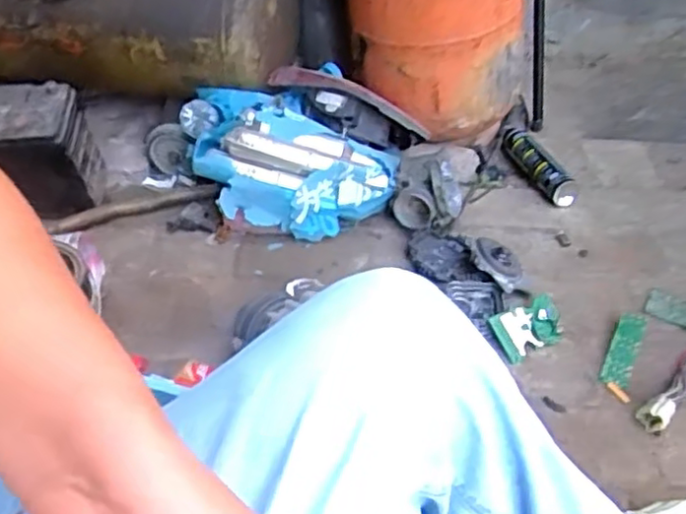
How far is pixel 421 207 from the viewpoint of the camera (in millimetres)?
1081

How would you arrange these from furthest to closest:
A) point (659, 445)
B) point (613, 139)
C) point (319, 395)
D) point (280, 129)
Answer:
1. point (613, 139)
2. point (280, 129)
3. point (659, 445)
4. point (319, 395)

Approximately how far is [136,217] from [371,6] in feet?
1.731

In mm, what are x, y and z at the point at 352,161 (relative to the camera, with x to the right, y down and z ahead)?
(15, -156, 1095)

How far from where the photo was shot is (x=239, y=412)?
0.359 metres

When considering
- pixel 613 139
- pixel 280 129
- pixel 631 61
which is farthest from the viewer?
pixel 631 61

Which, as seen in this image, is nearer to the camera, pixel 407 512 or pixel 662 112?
pixel 407 512

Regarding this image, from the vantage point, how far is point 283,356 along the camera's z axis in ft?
1.232

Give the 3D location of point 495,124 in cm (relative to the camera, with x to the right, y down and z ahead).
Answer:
(28.7, -24.9, 125.7)

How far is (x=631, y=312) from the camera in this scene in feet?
3.133

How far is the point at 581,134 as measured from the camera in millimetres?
1333

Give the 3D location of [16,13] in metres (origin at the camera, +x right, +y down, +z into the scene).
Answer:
(-0.560, -0.418, 1.145)

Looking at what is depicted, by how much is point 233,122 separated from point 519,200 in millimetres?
511

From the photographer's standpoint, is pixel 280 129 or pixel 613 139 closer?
pixel 280 129

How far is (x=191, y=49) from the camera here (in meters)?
1.132

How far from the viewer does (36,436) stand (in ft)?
0.748

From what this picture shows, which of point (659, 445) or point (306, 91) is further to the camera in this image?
point (306, 91)

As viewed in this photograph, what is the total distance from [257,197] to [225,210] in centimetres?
5.8

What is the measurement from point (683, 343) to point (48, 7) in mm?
1133

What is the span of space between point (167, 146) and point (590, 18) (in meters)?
0.960

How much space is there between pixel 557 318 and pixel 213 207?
587mm

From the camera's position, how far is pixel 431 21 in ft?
3.536

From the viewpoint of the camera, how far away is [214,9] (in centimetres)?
110.6
